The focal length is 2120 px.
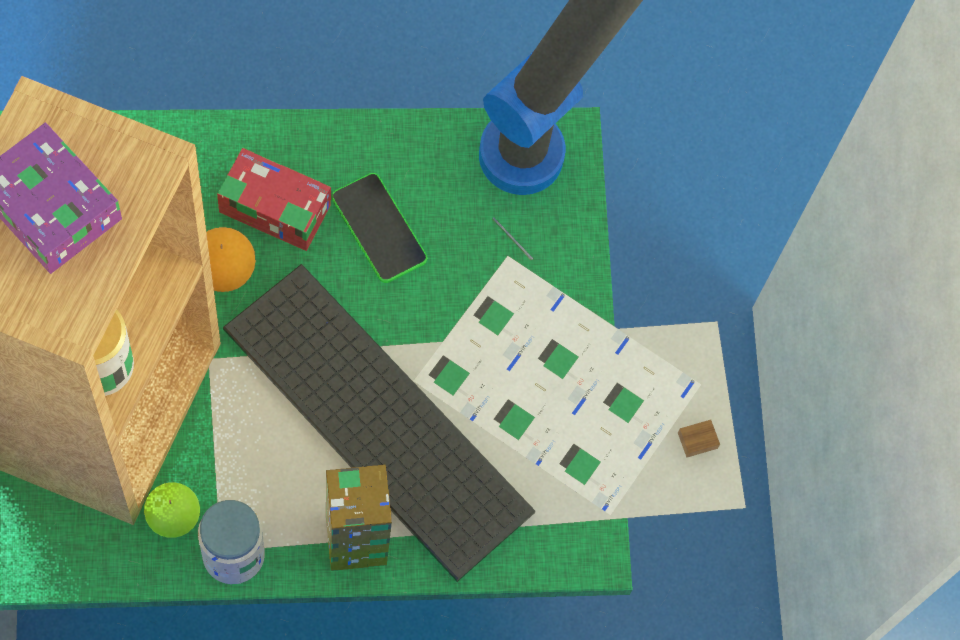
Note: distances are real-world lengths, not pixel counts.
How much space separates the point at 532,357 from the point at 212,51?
1.236m

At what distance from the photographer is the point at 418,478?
2597mm

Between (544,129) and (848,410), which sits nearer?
(544,129)

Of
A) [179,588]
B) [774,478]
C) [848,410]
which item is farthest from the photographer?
[774,478]

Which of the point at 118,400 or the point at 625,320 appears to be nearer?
the point at 118,400

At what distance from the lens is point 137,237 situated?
6.822ft

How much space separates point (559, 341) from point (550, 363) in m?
0.032

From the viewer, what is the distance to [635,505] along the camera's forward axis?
8.602 ft

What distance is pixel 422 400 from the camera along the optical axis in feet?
8.648

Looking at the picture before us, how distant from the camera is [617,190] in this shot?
3.635 metres

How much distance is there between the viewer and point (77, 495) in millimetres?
2542

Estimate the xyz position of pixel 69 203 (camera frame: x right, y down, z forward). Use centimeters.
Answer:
(-39.4, -11.2, 203.7)

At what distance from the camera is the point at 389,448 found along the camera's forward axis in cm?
260.8

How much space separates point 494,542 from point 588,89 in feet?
4.325

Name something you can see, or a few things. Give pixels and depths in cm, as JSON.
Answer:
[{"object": "phone", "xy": [379, 227], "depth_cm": 272.1}]

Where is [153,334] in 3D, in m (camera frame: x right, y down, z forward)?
(-0.360, 0.016, 2.342)

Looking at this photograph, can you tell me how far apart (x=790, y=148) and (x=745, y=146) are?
79 millimetres

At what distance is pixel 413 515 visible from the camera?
8.464 feet
